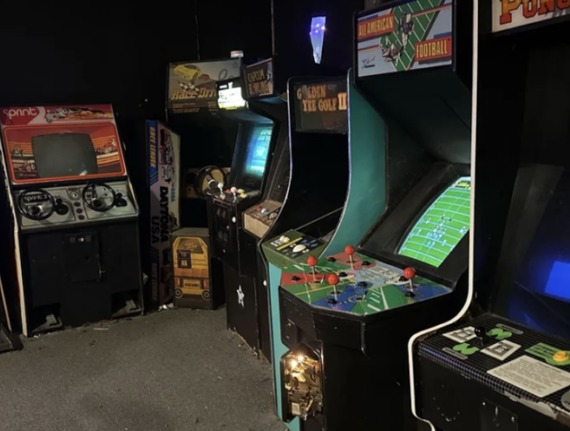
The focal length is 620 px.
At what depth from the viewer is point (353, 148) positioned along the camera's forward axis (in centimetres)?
225

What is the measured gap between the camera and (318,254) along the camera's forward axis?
93.3 inches

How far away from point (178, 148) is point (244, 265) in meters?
1.55

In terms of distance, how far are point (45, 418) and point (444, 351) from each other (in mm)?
2267

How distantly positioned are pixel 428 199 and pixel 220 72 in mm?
2889

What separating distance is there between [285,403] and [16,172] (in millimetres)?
2740

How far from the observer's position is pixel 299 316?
195 cm

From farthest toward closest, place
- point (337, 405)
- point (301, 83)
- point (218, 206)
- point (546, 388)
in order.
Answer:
point (218, 206), point (301, 83), point (337, 405), point (546, 388)

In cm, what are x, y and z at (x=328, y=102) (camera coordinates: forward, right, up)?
(250, 17, 45)

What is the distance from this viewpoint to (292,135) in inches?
109

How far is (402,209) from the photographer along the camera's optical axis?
227cm

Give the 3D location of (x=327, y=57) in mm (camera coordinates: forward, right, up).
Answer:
(5059, 340, 1279)

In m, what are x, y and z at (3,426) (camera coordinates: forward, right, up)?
(2.88, -1.38, -1.03)

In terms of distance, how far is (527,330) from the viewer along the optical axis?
4.95 feet

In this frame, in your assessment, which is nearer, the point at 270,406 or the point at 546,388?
the point at 546,388

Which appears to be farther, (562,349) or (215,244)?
(215,244)

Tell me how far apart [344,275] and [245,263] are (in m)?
1.49

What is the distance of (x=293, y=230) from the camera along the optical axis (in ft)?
9.13

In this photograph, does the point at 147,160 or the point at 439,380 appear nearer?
the point at 439,380

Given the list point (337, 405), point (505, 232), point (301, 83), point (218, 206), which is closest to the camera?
point (505, 232)

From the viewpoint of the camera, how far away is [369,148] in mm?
2283

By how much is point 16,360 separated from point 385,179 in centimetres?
264

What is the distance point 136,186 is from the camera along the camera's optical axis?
4.83m
